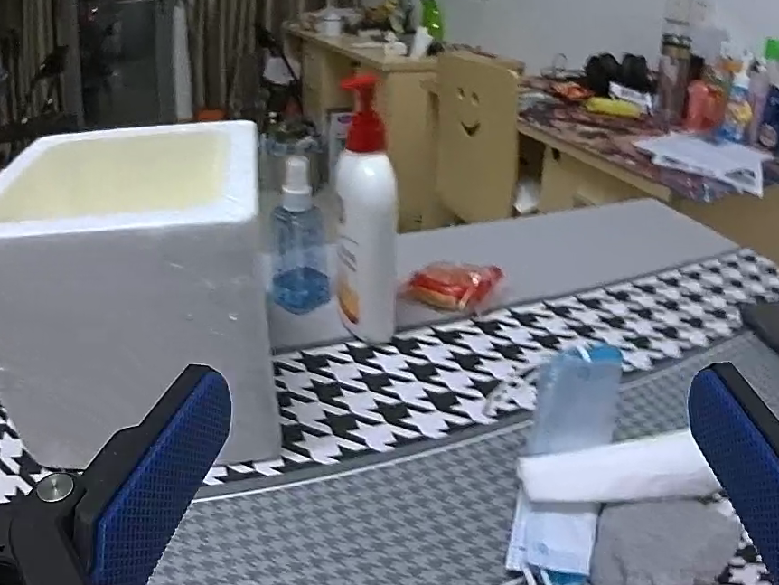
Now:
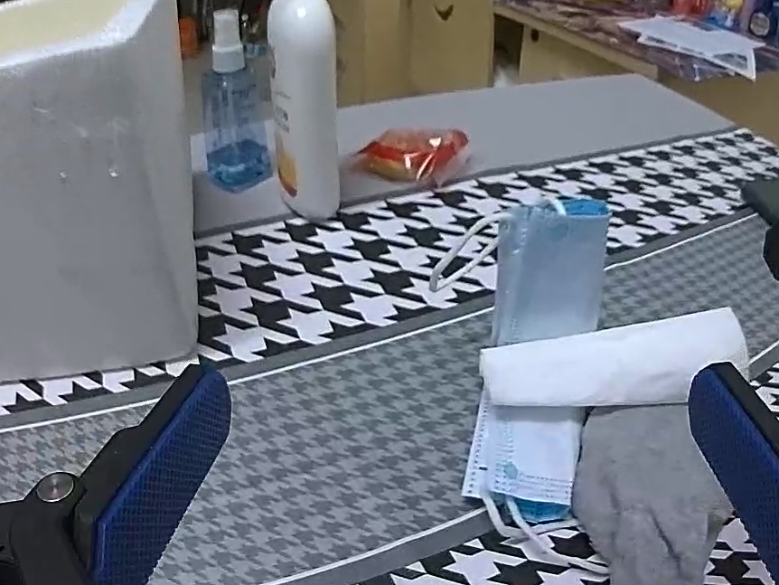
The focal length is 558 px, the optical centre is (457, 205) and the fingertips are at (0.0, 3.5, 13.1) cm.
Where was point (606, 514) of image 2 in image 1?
[616, 580]
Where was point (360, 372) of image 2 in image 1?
[419, 474]
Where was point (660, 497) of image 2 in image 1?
[657, 568]
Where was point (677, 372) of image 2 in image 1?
[675, 472]
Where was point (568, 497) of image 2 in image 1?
[587, 569]
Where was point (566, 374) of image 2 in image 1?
[586, 477]
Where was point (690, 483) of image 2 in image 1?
[681, 559]
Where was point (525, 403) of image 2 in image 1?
[554, 499]
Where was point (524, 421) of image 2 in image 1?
[553, 513]
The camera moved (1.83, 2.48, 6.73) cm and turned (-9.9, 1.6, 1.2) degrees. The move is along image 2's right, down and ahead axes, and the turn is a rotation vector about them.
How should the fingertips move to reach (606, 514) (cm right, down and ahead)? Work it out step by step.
Same point in image 1: (616, 580)
Lens distortion: too large to triangulate
Depth by eye ≈ 17.3 cm
Right of the camera ≈ 5.3 cm
Down from the camera ≈ 11.1 cm
Offset = (right, down, depth) − fingertips = (5.3, 11.1, 17.3) − (0.0, 3.5, 13.1) = (5.3, 7.6, 4.2) cm
Between the fingers? no
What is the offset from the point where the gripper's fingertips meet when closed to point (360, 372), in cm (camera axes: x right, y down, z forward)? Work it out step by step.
Same point in image 1: (419, 474)
Lens distortion: large, but it mostly cancels out here
Without the rotation = (419, 474) rotated by (9.9, -1.6, -1.2) degrees = (411, 365)
Disparity in x = 411 − 360 = 51 px
Pixels from centre = 411 − 457 = -46 px
Depth = (focal length × move right − pixels from centre × move ahead) / disparity = (558 × 1.83 − (-46) × 6.73) / 51 = (1021.14 − (-309.58)) / 51 = 1330.72 / 51 = 26.1 cm
Right of the camera ≈ -4.8 cm
Down from the camera ≈ 8.1 cm
Offset = (right, down, depth) − fingertips = (-4.8, 8.1, 26.1) − (0.0, 3.5, 13.1) = (-4.8, 4.6, 13.0) cm
Between the fingers? no
